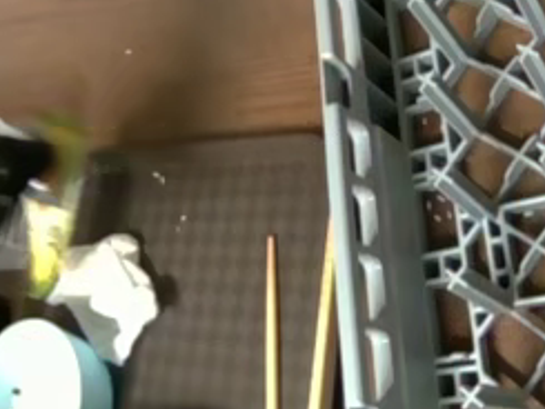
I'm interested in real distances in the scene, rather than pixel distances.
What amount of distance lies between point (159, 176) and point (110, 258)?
75mm

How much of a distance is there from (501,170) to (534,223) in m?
0.04

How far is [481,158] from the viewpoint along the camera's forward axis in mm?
432

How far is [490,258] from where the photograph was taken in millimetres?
408

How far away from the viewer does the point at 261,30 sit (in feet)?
1.88

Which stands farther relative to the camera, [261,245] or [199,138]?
[199,138]

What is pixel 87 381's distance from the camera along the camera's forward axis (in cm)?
51.8

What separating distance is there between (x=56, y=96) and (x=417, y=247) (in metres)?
0.41

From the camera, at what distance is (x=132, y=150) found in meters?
0.61

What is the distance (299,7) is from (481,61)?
16.7cm

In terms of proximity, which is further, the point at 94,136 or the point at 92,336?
the point at 94,136

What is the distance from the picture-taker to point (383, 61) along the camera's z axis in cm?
46.2

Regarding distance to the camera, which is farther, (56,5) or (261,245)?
(56,5)

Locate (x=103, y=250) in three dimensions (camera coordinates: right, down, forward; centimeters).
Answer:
(-13.2, 3.5, 57.5)

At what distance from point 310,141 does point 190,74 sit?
0.478 feet

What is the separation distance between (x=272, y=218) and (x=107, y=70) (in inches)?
9.87

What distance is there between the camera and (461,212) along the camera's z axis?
422 mm

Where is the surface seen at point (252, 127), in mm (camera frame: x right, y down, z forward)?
(-15, -59, 550)

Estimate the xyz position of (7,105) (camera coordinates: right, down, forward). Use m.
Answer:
(-0.266, -0.100, 0.731)

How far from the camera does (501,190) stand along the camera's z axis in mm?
416

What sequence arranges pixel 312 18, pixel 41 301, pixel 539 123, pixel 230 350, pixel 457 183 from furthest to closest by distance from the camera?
pixel 41 301
pixel 312 18
pixel 230 350
pixel 539 123
pixel 457 183

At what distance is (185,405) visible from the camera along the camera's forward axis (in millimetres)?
511

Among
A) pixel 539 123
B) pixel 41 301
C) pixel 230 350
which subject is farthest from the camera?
pixel 41 301
